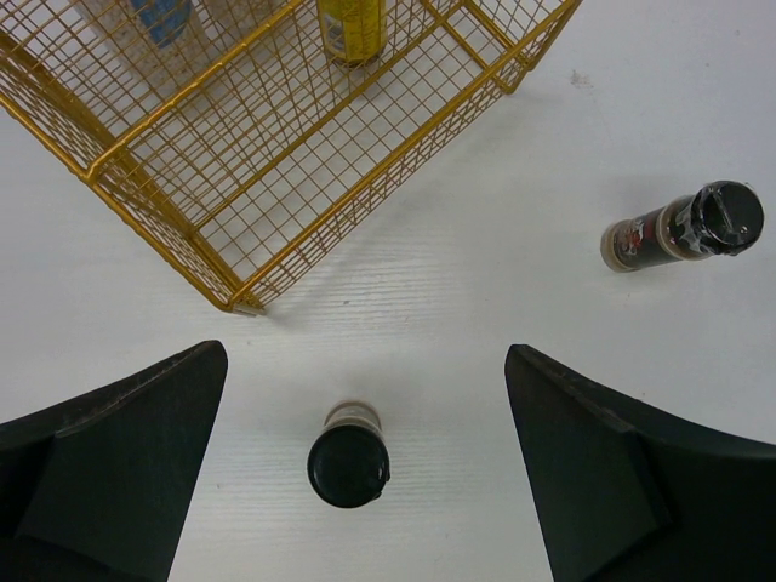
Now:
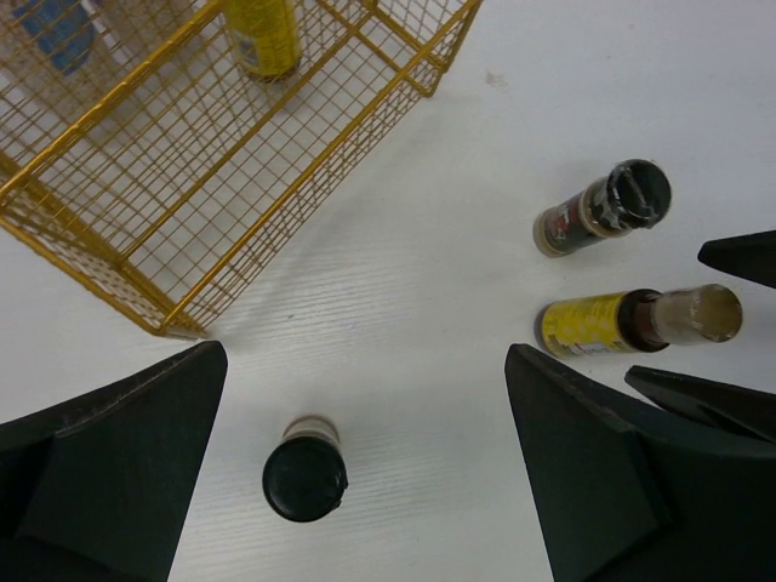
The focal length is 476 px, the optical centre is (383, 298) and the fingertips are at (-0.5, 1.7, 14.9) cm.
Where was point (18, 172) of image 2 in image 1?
[115, 144]
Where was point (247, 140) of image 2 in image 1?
[324, 123]
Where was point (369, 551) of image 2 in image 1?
[397, 540]
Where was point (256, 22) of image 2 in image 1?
[349, 7]
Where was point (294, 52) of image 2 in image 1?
[380, 39]
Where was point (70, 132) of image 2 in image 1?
[165, 109]
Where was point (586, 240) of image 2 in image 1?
[658, 259]
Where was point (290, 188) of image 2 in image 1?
[365, 180]
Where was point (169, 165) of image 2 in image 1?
[248, 144]
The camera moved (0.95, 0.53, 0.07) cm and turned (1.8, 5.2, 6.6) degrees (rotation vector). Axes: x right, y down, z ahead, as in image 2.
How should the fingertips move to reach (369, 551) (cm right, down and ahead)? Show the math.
In image 1: (397, 540)
Lens distortion: small
Without the rotation = (397, 540) rotated by (-1.8, -5.2, -6.6) degrees = (383, 558)
Parallax in x = 383 - 369 = 14 px
Pixels from centre = 383 - 383 = 0 px
Depth = (focal length * move right - pixels from centre * move ahead) / parallax = (476 * 0.95 - 0 * 0.07) / 14 = (452.2 - 0) / 14 = 452.2 / 14 = 32.3 cm
Right of the camera = (x - centre x) * depth / focal length = (369 - 383) * 32.3 / 476 = -0.9 cm
Down from the camera = (y - centre y) * depth / focal length = (551 - 298) * 32.3 / 476 = 17.2 cm
From the fingertips = (right, down, depth) - fingertips = (-0.9, 17.2, 32.3) - (-0.5, 1.7, 14.9) = (-0.4, 15.5, 17.4) cm
Would the fingertips close on that exact spot? no
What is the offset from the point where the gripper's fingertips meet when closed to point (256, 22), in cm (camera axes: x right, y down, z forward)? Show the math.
In image 1: (349, 7)
Lens distortion: small
Without the rotation = (349, 7) rotated by (-1.8, -5.2, -6.6) degrees = (274, 32)
Parallax in x = 274 - 256 = 18 px
Pixels from centre = 274 - 383 = -109 px
Depth = (focal length * move right - pixels from centre * move ahead) / parallax = (476 * 0.95 - (-109) * 0.07) / 18 = (452.2 - (-7.63)) / 18 = 459.83 / 18 = 25.5 cm
Right of the camera ≈ -6.9 cm
Down from the camera ≈ -15.0 cm
From the fingertips = (right, down, depth) - fingertips = (-6.9, -15.0, 25.5) - (-0.5, 1.7, 14.9) = (-6.4, -16.7, 10.6) cm
Would the fingertips close on that exact spot? no
